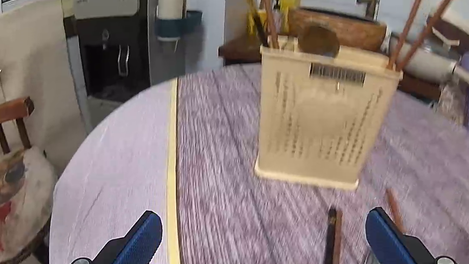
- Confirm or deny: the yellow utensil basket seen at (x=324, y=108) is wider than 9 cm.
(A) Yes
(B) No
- A
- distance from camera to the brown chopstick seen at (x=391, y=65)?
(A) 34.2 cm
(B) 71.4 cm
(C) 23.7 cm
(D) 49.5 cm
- C
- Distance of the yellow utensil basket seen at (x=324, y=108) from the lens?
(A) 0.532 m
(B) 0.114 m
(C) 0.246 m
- C
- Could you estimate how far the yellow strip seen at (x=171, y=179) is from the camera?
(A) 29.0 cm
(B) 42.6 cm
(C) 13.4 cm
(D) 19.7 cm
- A
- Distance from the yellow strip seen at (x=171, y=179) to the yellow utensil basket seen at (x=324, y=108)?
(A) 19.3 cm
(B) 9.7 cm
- A
